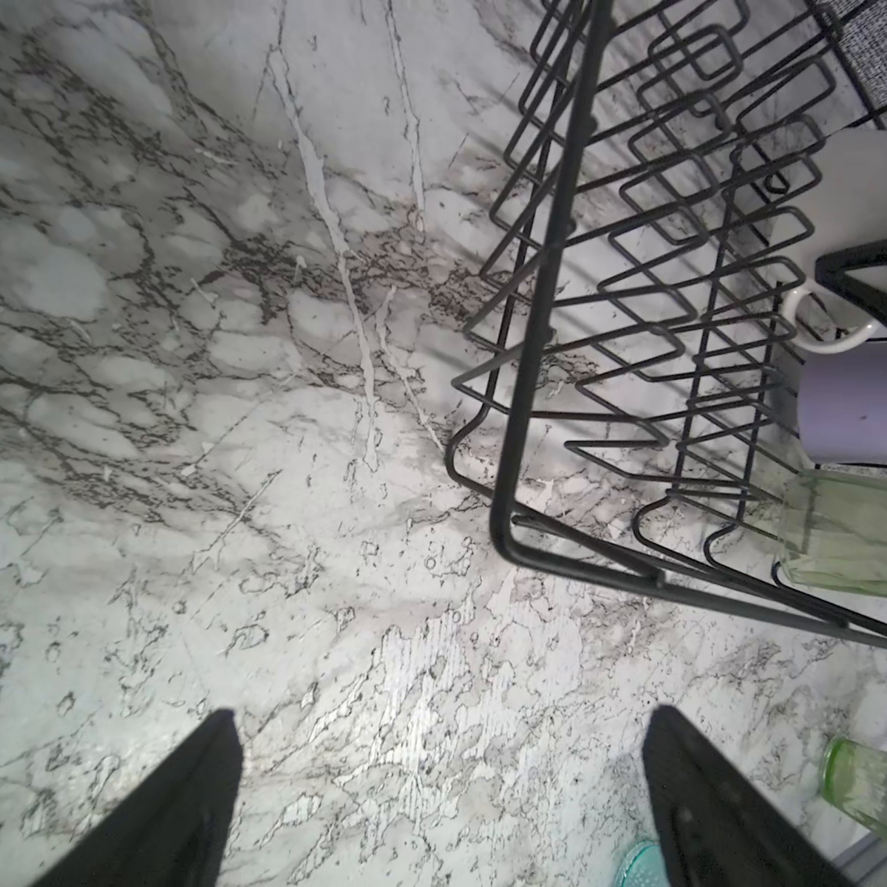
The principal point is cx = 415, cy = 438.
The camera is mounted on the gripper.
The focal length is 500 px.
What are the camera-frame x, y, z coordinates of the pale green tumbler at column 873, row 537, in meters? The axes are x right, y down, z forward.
(0.281, 0.049, 0.321)
